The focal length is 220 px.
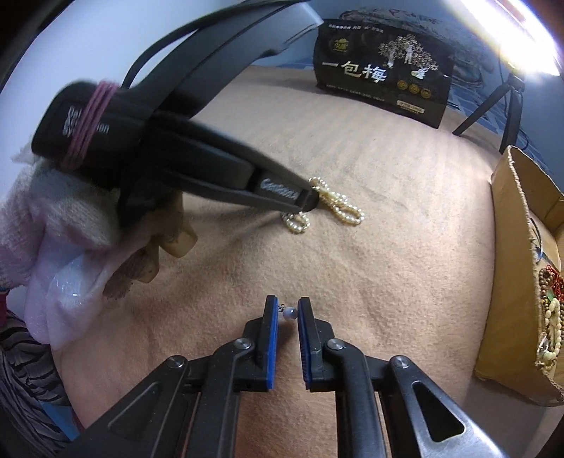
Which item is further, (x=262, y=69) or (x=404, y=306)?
(x=262, y=69)

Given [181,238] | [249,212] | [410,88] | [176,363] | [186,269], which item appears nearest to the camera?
[176,363]

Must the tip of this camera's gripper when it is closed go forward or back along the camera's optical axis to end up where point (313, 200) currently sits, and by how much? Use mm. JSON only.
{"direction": "forward", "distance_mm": 36}

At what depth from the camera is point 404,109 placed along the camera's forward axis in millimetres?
260

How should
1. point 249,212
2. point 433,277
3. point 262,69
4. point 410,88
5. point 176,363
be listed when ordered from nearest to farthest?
1. point 176,363
2. point 433,277
3. point 249,212
4. point 410,88
5. point 262,69

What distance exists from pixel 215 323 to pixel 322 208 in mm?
119

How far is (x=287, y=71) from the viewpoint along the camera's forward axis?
0.420 meters

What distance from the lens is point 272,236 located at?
164 mm

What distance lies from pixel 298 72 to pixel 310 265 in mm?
509

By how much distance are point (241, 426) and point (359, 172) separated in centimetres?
22.9

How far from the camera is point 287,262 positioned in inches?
5.93

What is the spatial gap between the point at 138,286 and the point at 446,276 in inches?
9.83

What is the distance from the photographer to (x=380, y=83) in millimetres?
249

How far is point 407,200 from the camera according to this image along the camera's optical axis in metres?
0.171

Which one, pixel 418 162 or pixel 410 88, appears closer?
pixel 418 162

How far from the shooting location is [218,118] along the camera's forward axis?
29.3 centimetres

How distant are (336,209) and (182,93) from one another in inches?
5.57

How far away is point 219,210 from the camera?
18.4 centimetres

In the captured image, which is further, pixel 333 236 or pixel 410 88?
pixel 410 88

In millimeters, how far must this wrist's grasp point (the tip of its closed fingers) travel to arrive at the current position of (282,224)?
66

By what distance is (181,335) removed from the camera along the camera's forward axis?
0.130 metres

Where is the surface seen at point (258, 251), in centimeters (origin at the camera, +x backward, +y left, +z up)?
(-15.8, 1.9, -0.5)

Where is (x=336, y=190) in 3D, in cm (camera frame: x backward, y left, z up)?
(-18.3, -4.6, 4.8)

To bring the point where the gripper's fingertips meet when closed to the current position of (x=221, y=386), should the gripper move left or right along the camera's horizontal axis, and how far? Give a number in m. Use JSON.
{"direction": "left", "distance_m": 0.020}

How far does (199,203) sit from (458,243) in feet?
0.781

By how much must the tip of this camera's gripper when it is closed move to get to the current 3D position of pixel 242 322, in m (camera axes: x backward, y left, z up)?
(-0.003, 0.028, -0.013)

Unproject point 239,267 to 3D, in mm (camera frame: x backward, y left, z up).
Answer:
(-153, 32, -16)
